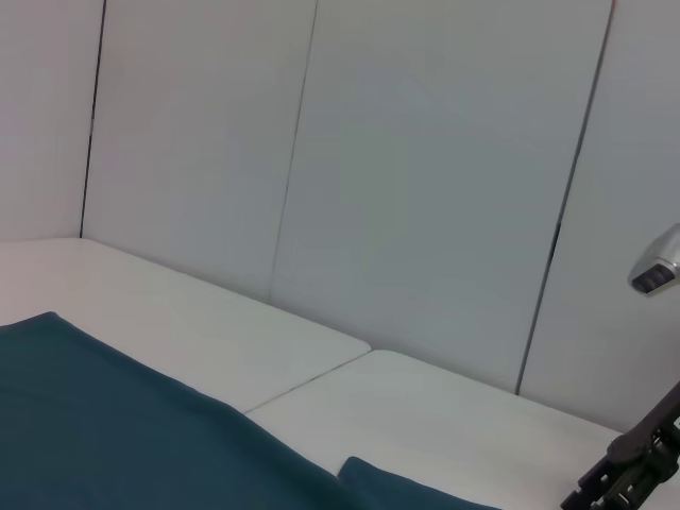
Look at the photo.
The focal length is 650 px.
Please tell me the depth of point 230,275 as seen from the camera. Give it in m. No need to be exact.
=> Estimated at 1.03 m.
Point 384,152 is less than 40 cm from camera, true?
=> No
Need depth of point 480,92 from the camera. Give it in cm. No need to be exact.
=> That's 82 cm.
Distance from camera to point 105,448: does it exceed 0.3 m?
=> Yes
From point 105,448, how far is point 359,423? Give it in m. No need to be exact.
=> The distance is about 0.25 m.
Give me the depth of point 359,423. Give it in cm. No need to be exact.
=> I'd estimate 65 cm.
